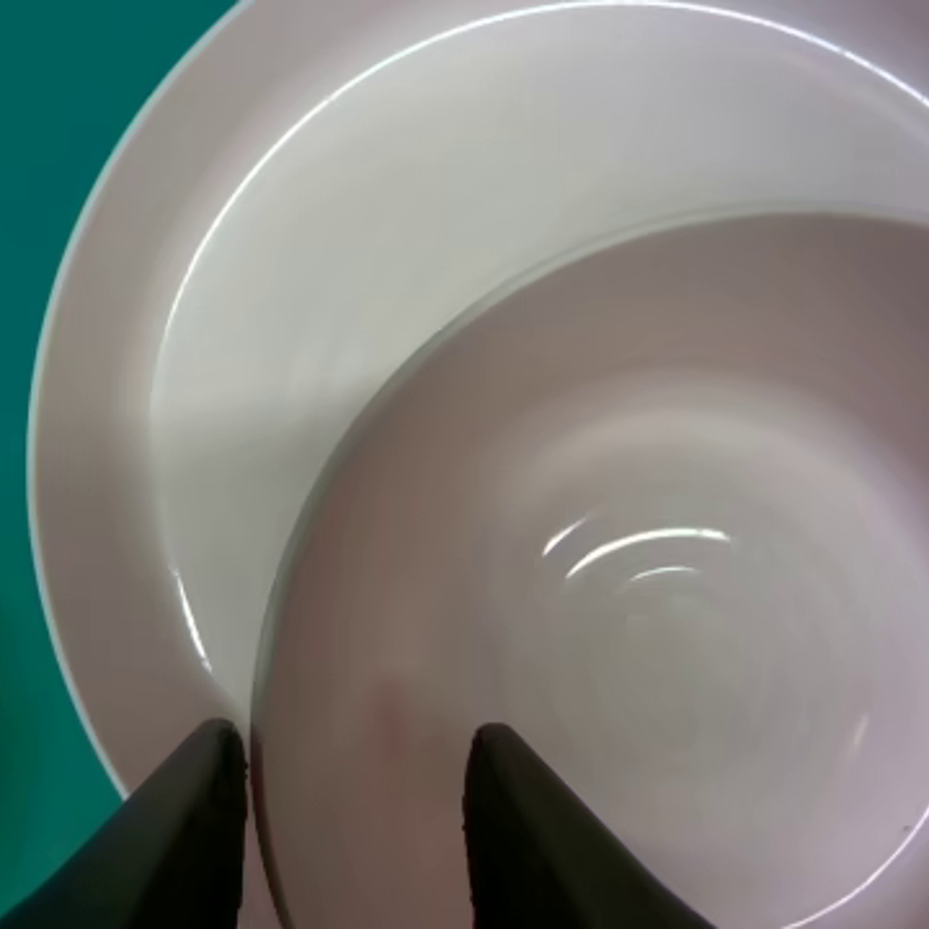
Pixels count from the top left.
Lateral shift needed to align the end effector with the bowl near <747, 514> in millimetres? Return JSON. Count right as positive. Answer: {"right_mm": 61}
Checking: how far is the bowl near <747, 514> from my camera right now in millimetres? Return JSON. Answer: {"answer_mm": 130}
